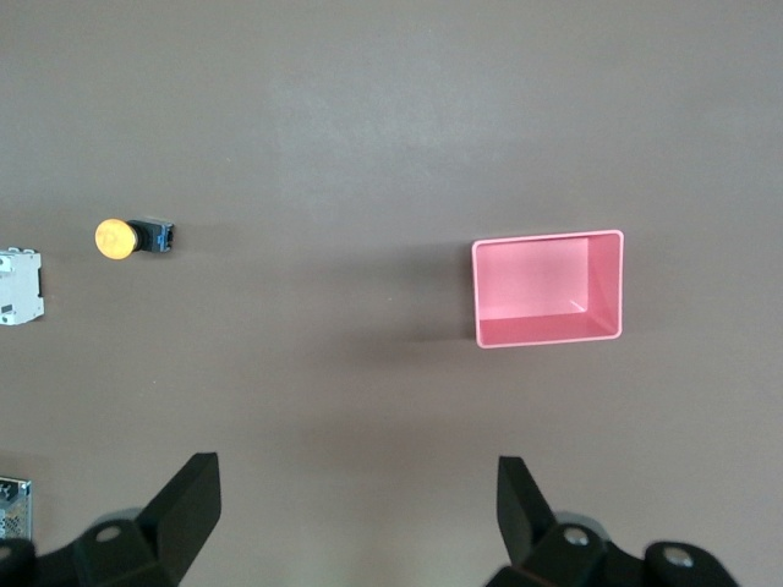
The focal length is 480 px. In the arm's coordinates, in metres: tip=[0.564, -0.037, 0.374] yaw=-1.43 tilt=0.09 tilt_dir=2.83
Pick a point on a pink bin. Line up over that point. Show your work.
Pink bin: at (551, 287)
Where the gripper would land: (394, 283)
Error right in the picture ≈ 0.176 m
Error up in the picture ≈ -0.006 m
Picture right, in the arm's axes = (cos(yaw), sin(yaw)) = (cos(-1.43), sin(-1.43)) = (0.140, -0.990)
Picture up, in the arm's axes = (-sin(yaw), cos(yaw)) = (0.990, 0.140)
Move = error right × picture right + error up × picture up = 0.176 × (0.140, -0.990) + (-0.006) × (0.990, 0.140) = (0.019, -0.175) m
Target = tip + move = (0.564, -0.037) + (0.019, -0.175) = (0.583, -0.212) m
Length of the move = √(0.019² + (-0.175)²) = 0.176 m
Lined up already (within 0.02 m)? 0.176 ≥ 0.02, so no
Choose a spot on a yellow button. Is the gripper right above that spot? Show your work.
Yellow button: at (115, 237)
Where the gripper would land: (394, 283)
Error right in the picture ≈ -0.266 m
Error up in the picture ≈ 0.059 m
Picture right, in the arm's axes = (cos(yaw), sin(yaw)) = (cos(-1.43), sin(-1.43)) = (0.140, -0.990)
Picture up, in the arm's axes = (-sin(yaw), cos(yaw)) = (0.990, 0.140)
Move = error right × picture right + error up × picture up = -0.266 × (0.140, -0.990) + 0.059 × (0.990, 0.140) = (0.021, 0.272) m
Target = tip + move = (0.564, -0.037) + (0.021, 0.272) = (0.585, 0.235) m
Length of the move = √(0.021² + 0.272²) = 0.273 m
Lined up (within 0.02 m)? 0.273 ≥ 0.02, so no
